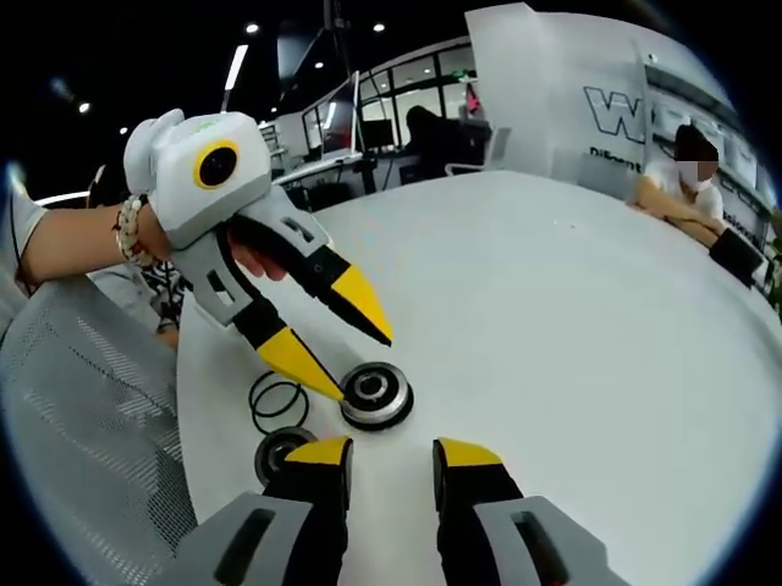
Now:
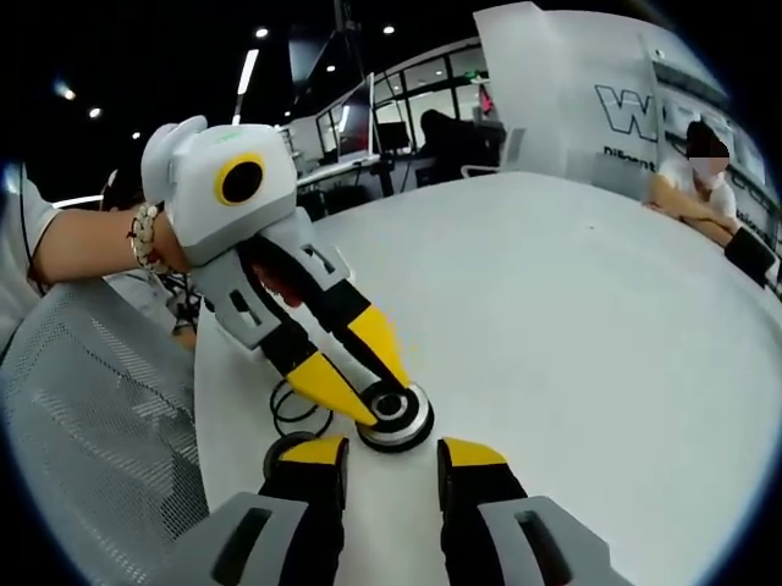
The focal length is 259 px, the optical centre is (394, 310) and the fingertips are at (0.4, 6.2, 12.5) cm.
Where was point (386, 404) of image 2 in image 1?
[368, 385]
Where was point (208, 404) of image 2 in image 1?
[190, 401]
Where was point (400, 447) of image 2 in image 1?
[379, 425]
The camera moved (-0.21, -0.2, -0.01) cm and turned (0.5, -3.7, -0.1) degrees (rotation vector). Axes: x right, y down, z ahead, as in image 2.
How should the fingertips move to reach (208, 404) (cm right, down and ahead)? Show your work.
Same point in image 1: (190, 401)
Lens distortion: too large to triangulate
Depth ≈ 16.6 cm
Right of the camera ≈ -15.6 cm
Down from the camera ≈ 7.9 cm
Offset = (right, down, depth) - fingertips = (-15.6, 7.9, 16.6) - (0.4, 6.2, 12.5) = (-16.0, 1.7, 4.1) cm
Between the fingers? no
